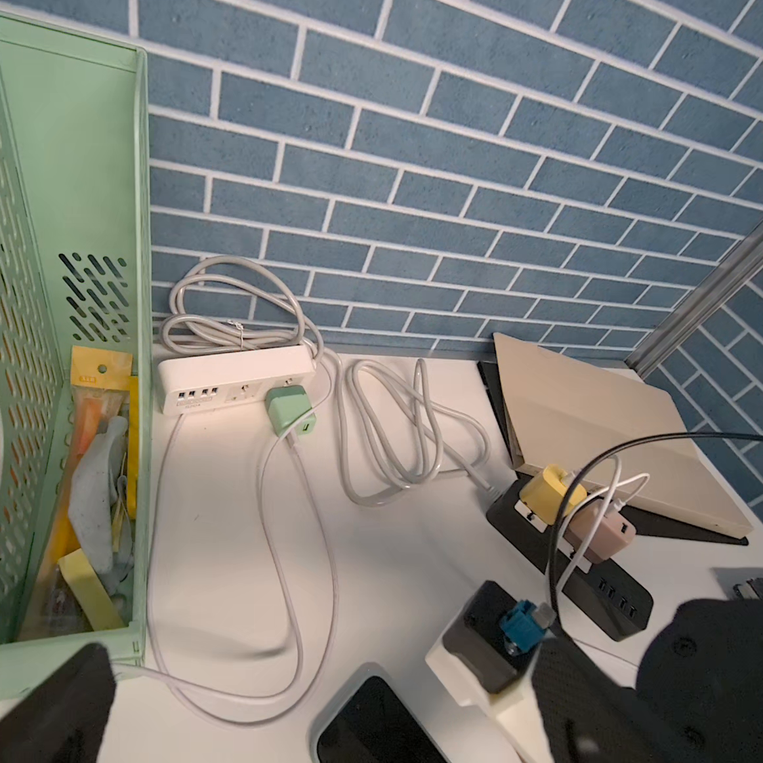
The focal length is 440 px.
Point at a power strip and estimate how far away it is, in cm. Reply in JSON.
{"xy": [213, 381], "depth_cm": 42.2}
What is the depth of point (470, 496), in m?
0.477
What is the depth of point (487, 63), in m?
0.392
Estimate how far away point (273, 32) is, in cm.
34.6
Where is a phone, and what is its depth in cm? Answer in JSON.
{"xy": [374, 731], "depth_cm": 31.7}
